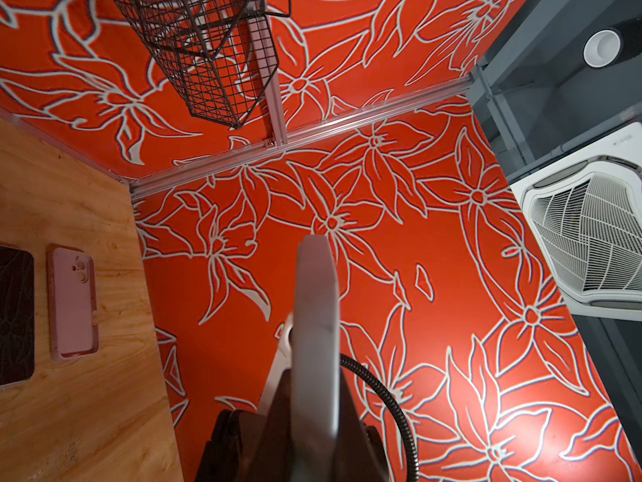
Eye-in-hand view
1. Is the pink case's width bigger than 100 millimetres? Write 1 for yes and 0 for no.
0
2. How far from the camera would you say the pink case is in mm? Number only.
426
